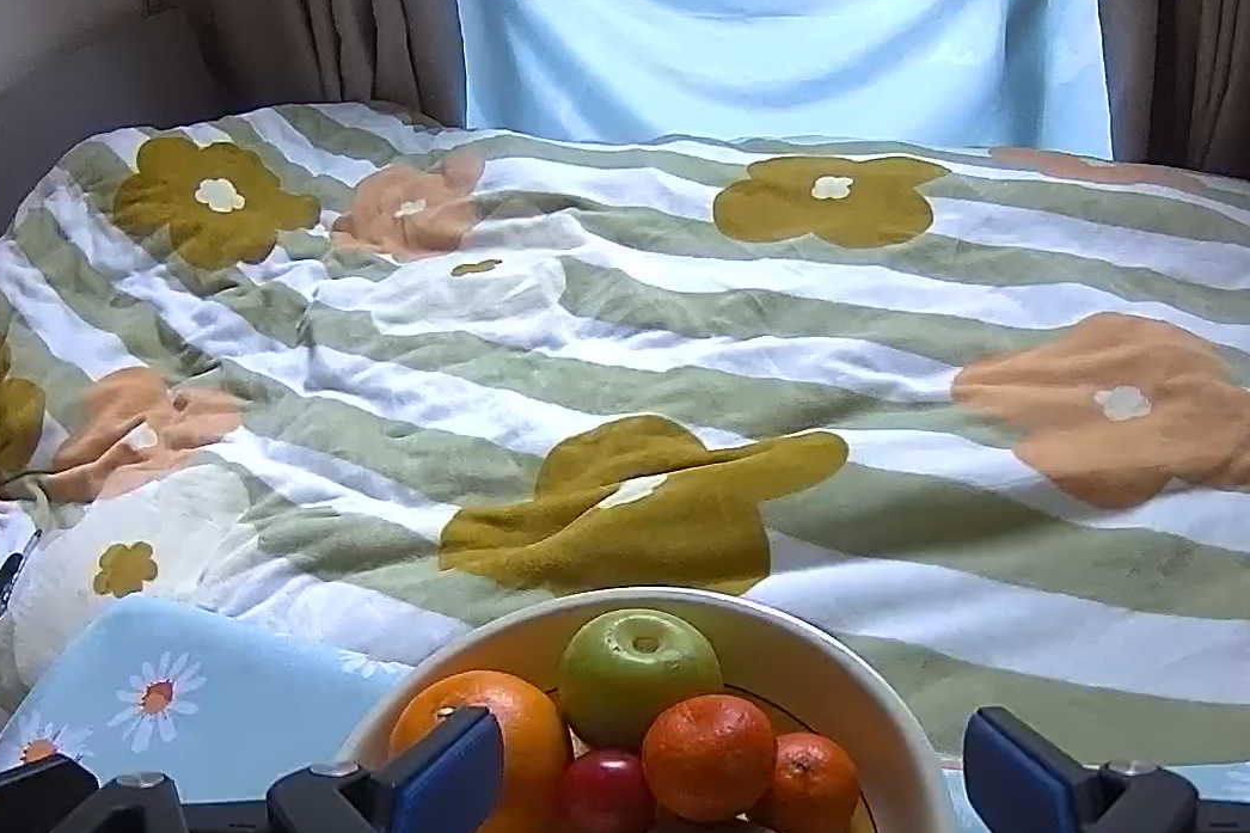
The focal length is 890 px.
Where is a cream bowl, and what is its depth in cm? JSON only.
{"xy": [907, 733], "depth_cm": 25.9}
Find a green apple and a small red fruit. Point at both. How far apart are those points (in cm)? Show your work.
Green apple: pixel (638, 673), depth ≈ 26.7 cm
Small red fruit: pixel (605, 792), depth ≈ 25.1 cm
Offset in the image plane ≈ 3.4 cm
Depth offset = 26.7 − 25.1 = 1.6 cm
Straight-line distance = √(offset in the image plane² + depth offset²) = √(3.4² + 1.6²) = 3.8 cm
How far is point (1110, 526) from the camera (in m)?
0.60
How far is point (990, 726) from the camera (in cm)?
12.5
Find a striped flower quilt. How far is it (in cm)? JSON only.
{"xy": [835, 350], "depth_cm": 79.8}
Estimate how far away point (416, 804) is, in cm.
10.3
